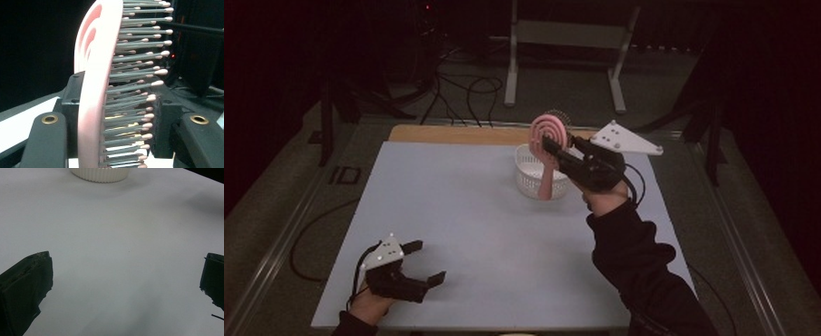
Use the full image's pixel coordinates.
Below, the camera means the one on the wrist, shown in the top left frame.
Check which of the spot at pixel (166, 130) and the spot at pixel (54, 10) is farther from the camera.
the spot at pixel (54, 10)
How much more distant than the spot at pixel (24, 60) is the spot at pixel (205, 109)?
1.9 feet
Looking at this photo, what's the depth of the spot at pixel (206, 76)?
5.6 feet
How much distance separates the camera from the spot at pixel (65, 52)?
4.9 feet
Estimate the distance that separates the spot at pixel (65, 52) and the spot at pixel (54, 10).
1.1 feet
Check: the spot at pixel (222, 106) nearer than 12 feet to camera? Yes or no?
yes
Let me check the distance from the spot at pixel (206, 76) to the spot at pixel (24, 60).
4.7 feet
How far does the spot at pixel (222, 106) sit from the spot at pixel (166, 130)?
6.6 feet
